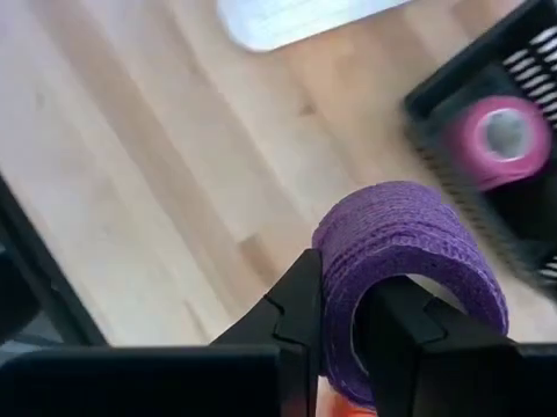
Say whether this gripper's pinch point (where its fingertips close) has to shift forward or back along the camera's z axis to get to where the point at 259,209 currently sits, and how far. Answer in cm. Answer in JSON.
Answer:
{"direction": "forward", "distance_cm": 13.6}

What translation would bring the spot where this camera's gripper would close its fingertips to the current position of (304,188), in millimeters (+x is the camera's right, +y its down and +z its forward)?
(-2, -31, 136)

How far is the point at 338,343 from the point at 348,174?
0.560 ft

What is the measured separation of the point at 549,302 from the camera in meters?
0.239

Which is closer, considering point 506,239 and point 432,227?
point 432,227

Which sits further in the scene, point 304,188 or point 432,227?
point 304,188

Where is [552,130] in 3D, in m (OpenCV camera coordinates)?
(0.179, -0.051, 0.233)

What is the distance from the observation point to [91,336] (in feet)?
0.792

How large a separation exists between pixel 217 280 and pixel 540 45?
0.245 m

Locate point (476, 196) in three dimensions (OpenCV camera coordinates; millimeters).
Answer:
(115, -7, 211)

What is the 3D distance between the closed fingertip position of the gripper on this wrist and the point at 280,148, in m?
0.149

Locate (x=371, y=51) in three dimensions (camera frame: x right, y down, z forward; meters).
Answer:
(0.061, -0.103, 0.243)

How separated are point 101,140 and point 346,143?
154mm

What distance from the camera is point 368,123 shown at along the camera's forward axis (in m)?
0.243

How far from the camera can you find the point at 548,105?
230mm

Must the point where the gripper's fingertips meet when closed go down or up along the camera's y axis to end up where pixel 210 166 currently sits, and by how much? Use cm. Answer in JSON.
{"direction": "up", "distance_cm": 4.5}

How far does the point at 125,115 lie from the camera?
0.246m

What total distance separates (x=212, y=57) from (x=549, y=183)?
0.216 meters

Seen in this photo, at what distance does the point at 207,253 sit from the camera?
0.800 feet

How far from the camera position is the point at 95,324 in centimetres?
24.3

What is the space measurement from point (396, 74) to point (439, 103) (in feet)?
0.111

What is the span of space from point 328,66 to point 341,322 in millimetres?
199

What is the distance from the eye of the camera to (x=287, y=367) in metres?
0.040

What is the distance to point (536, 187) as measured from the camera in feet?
0.680
